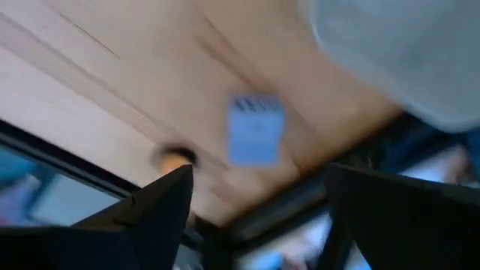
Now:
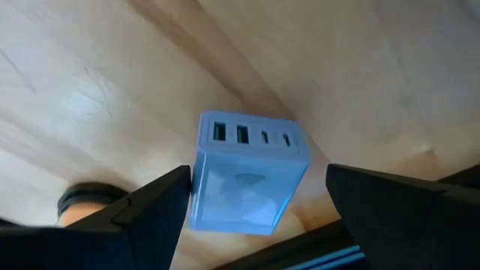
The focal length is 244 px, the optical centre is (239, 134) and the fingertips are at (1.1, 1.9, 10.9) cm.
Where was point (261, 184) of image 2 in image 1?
[260, 130]
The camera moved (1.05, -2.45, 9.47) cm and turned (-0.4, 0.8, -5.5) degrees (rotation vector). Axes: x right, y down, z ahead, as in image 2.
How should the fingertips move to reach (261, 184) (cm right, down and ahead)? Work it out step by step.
In image 1: (260, 130)
Lens distortion: small
Corrected for the turn = (260, 130) rotated by (0.4, -0.8, 5.5) degrees = (257, 130)
Parallax in y = 130 − 184 = -54 px
Pixels from centre = 130 − 134 = -4 px
Depth = (focal length × move down − pixels from centre × move ahead) ÷ parallax = (244 × (-2.45) − (-4) × 9.47) ÷ (-54) = (-597.8 − (-37.88)) ÷ (-54) = -559.92 ÷ (-54) = 10.4 cm
Right of the camera = (x − centre x) × depth ÷ focal length = (261 − 239) × 10.4 ÷ 244 = 0.9 cm
Down from the camera = (y − centre y) × depth ÷ focal length = (184 − 134) × 10.4 ÷ 244 = 2.1 cm
From the fingertips = (right, down, depth) − fingertips = (0.9, 2.1, 10.4) − (1.1, 1.9, 10.9) = (-0.2, 0.2, -0.5) cm
Would closing now pinch that exact spot? yes
